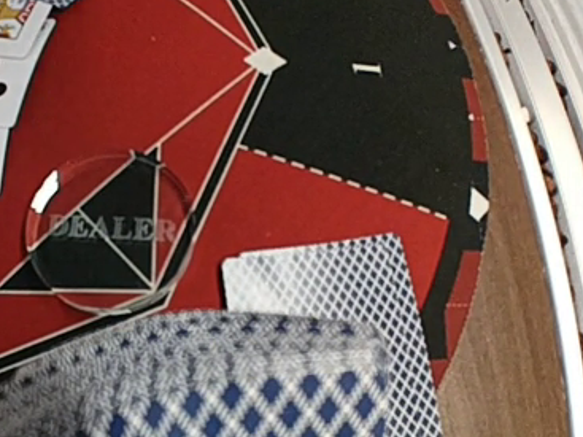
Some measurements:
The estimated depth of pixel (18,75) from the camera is twenty centimetres.
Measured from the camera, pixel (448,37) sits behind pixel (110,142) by five centimetres.
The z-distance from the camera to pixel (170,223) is eighteen centimetres.
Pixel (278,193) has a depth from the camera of twenty centimetres.
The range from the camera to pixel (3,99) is nineteen centimetres.
